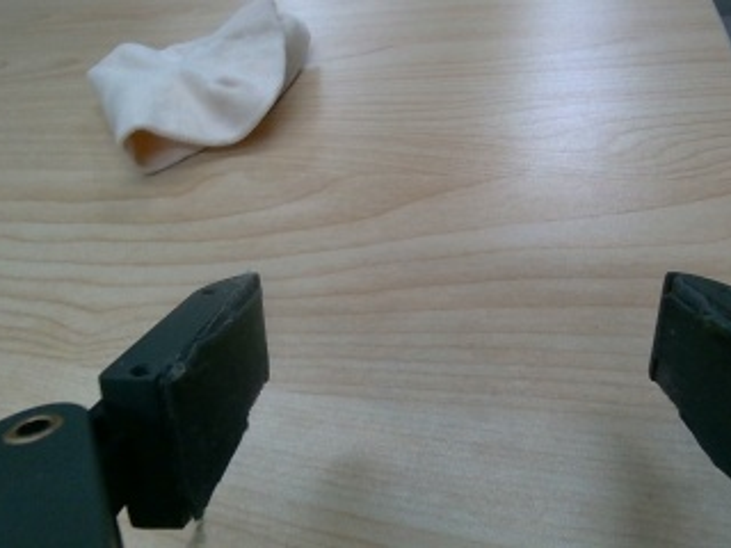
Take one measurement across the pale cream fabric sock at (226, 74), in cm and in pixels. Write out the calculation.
Physical size: about 9.1 cm
Opposite edges: (107, 120), (306, 45)
Apparent size = sqrt((306 - 107)^2 + (120 - 45)^2) = 213 px
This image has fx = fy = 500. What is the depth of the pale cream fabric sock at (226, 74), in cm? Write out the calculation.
Depth = focal length * physical size / apparent size = 500 * 9.1 / 213 = 21.4 cm
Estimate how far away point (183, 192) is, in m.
0.190
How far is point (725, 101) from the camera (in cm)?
18.3
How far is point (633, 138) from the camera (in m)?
0.177
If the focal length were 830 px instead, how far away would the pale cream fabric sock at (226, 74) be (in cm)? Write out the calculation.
Depth = focal length * physical size / apparent size = 830 * 9.1 / 213 = 35.5 cm
